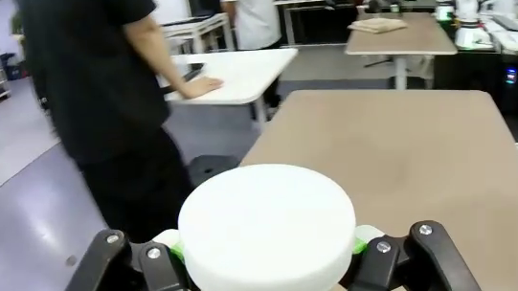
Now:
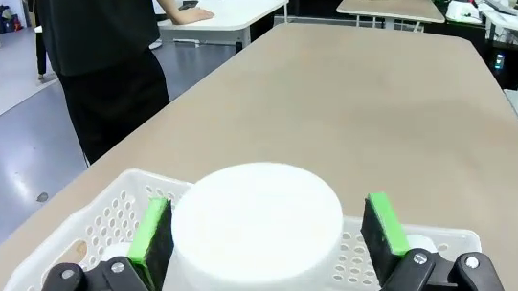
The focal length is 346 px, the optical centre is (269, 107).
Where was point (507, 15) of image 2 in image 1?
[517, 33]
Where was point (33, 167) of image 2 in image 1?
[55, 230]
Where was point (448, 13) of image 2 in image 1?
[458, 41]
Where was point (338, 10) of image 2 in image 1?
[347, 51]
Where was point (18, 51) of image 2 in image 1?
[30, 100]
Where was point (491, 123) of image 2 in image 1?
[517, 221]
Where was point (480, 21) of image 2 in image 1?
[491, 46]
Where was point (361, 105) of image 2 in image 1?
[388, 220]
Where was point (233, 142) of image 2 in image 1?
hidden
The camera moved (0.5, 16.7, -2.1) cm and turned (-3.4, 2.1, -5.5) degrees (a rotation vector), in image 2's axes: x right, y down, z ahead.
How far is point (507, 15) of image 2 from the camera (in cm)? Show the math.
In image 1: (517, 33)
Lens distortion: too large to triangulate
Depth by eye: about 175.9 cm
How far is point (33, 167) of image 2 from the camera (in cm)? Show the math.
In image 1: (55, 230)
Lens distortion: too large to triangulate
Depth by eye: about 199.8 cm
